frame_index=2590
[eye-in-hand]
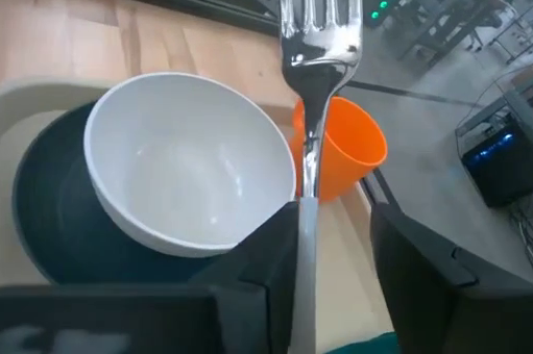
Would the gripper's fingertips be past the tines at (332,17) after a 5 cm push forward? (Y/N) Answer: Y
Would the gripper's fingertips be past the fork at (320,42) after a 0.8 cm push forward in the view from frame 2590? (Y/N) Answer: N
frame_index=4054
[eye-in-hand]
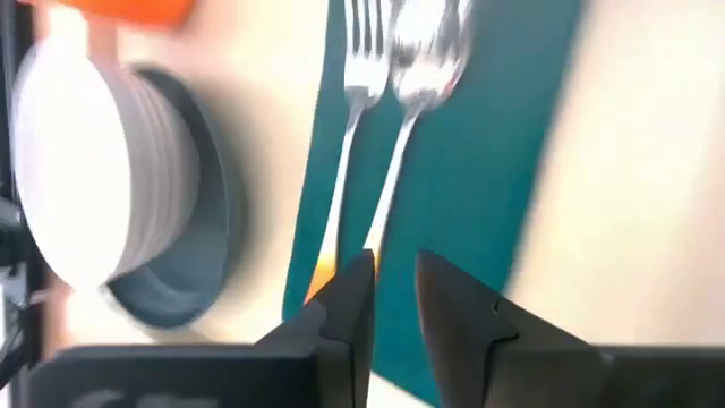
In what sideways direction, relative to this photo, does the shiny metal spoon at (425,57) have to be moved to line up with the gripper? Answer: left
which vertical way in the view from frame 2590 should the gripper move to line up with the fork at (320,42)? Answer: up
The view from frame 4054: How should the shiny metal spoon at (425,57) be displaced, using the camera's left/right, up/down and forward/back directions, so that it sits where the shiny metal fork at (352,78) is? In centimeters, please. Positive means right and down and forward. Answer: -4, 0, 2
